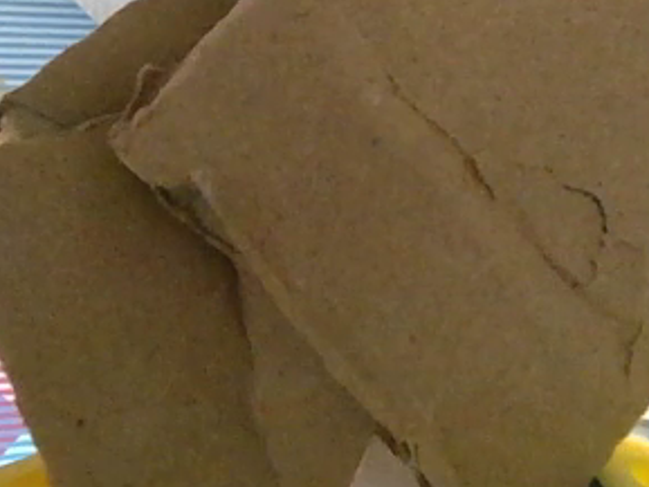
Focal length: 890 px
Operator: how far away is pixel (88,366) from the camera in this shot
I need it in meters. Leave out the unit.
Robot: 0.076
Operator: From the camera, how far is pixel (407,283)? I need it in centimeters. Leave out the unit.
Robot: 7.8
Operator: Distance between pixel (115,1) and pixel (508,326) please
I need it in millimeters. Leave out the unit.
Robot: 565
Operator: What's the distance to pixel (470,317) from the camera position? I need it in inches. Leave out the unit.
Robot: 3.1
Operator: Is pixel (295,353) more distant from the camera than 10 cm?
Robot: No.
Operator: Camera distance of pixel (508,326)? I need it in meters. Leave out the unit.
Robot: 0.080
